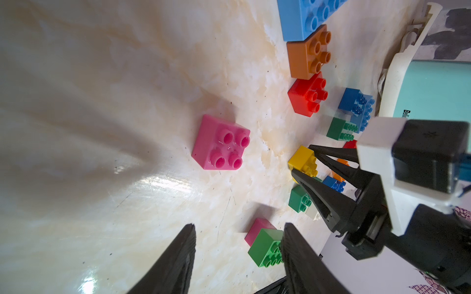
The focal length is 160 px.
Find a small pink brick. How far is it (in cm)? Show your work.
Pixel: (223, 140)
Endpoints: (213, 169), (228, 121)
Span in pixels = sqrt((228 - 213)^2 + (169 - 121)^2) = 50 px
True span ≈ 3.0 cm
Distance from the camera = focal length * true span / span in pixels = 160 * 3.0 / 50 = 9.6 cm
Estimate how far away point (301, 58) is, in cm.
13.8
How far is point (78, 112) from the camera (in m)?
0.073
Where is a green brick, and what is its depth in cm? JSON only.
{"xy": [264, 251], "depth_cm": 17.7}
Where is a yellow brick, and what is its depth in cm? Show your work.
Pixel: (301, 161)
Endpoints: (292, 156), (316, 164)
Span in pixels = sqrt((316 - 292)^2 + (164 - 156)^2) = 25 px
True span ≈ 3.5 cm
Distance from the camera = focal length * true span / span in pixels = 160 * 3.5 / 25 = 22.4 cm
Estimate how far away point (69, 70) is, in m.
0.067
